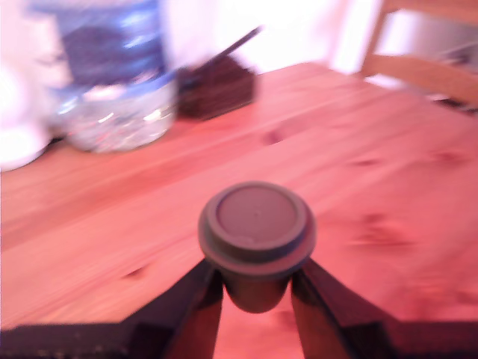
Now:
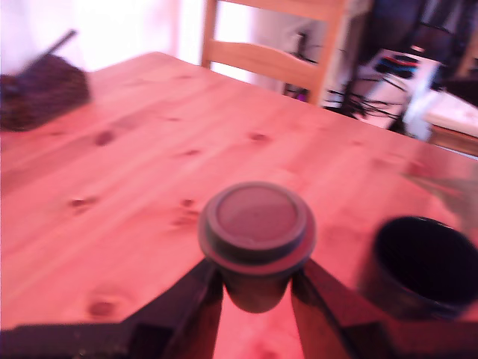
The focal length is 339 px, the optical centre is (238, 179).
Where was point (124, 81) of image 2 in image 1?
[285, 85]
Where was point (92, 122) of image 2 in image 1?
[259, 121]
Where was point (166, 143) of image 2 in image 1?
[337, 149]
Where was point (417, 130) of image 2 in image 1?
out of view
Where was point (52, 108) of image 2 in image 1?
[223, 104]
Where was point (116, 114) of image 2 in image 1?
[281, 115]
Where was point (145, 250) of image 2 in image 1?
[329, 261]
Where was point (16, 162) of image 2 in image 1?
[191, 149]
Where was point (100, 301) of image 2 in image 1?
hidden
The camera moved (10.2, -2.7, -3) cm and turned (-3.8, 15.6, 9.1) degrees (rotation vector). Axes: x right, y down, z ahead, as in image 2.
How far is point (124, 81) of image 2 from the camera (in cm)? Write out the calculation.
In image 1: (285, 85)
Lens distortion: small
With the camera's turn undone = (285, 85) rotated by (3.8, -15.6, -9.1) degrees = (175, 61)
Parallax in x = 175 - 124 = 51 px
Pixels from centre = 175 - 238 = -63 px
Depth = (focal length * move right - pixels from centre * move ahead) / parallax = (339 * 10.2 - (-63) * (-3)) / 51 = (3457.8 - 189) / 51 = 3268.8 / 51 = 64.1 cm
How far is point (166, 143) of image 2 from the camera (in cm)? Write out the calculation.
In image 1: (337, 149)
Lens distortion: small
With the camera's turn undone = (337, 149) rotated by (3.8, -15.6, -9.1) degrees = (235, 120)
Parallax in x = 235 - 166 = 69 px
Pixels from centre = 235 - 238 = -3 px
Depth = (focal length * move right - pixels from centre * move ahead) / parallax = (339 * 10.2 - (-3) * (-3)) / 69 = (3457.8 - 9) / 69 = 3448.8 / 69 = 50.0 cm
